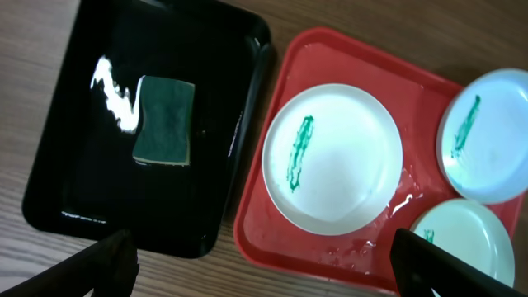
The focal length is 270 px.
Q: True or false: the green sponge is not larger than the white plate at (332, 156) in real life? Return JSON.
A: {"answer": "true"}
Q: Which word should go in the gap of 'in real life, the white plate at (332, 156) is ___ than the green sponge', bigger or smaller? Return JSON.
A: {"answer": "bigger"}
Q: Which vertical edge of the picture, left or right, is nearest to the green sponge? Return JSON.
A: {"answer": "left"}
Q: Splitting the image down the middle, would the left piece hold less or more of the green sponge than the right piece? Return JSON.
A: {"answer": "more"}
